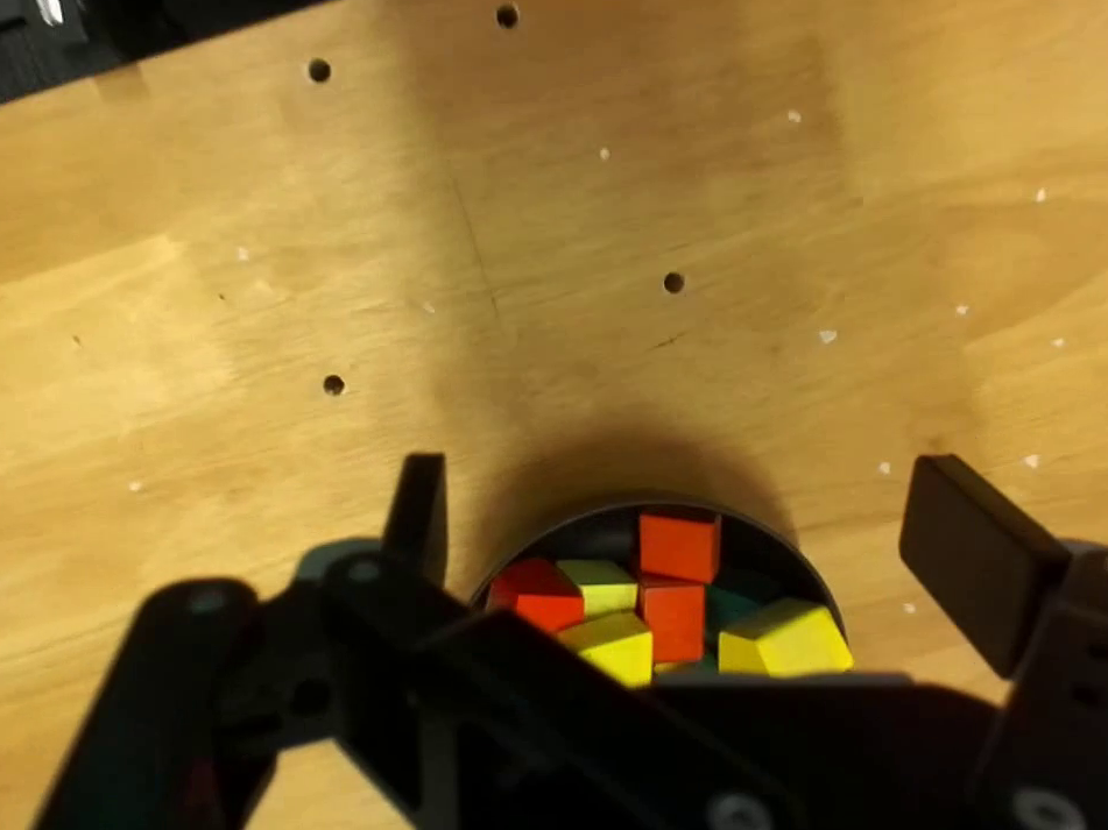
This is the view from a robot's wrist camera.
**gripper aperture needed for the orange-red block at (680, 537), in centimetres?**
3.4 cm

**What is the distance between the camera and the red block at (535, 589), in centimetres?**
37.6 cm

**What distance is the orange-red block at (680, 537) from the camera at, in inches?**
14.8 in

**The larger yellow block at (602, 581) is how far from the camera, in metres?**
0.383 m

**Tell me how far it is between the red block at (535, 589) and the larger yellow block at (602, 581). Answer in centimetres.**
3.1 cm

